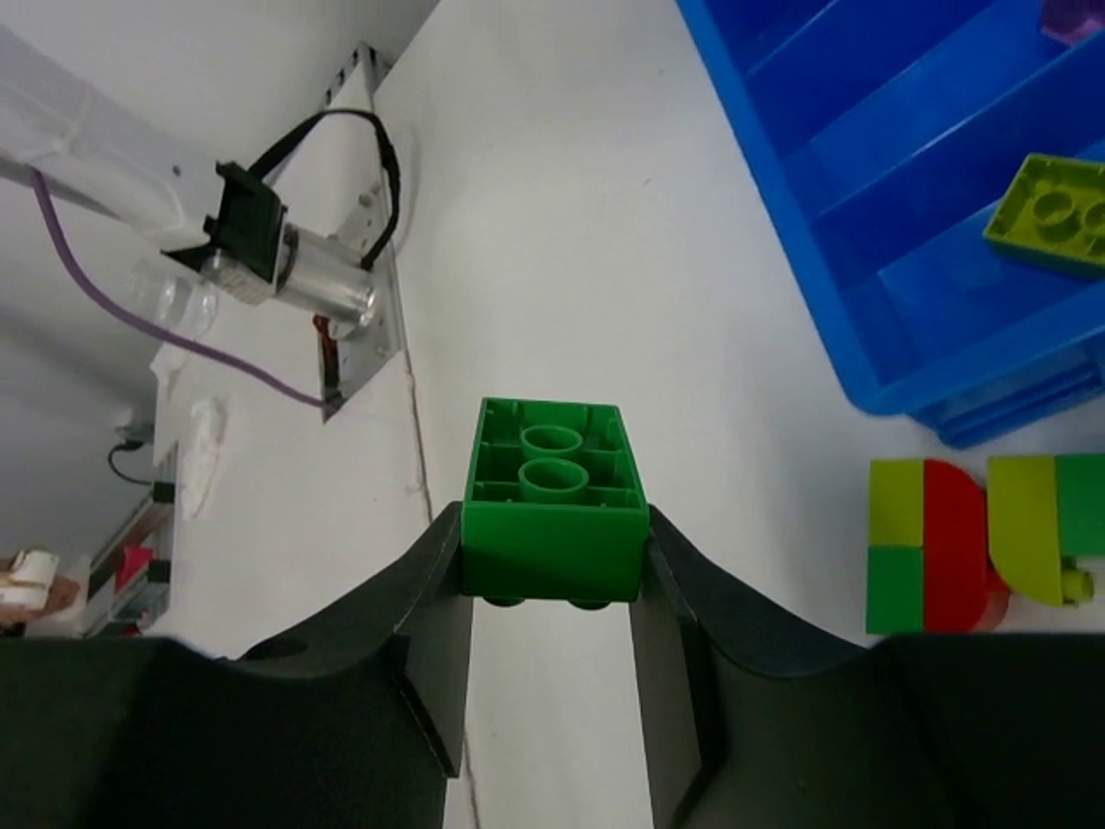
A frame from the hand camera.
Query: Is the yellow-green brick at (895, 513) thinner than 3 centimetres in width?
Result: yes
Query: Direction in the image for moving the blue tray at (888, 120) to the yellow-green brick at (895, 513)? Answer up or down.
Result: down
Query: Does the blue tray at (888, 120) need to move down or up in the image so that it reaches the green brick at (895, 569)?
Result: down
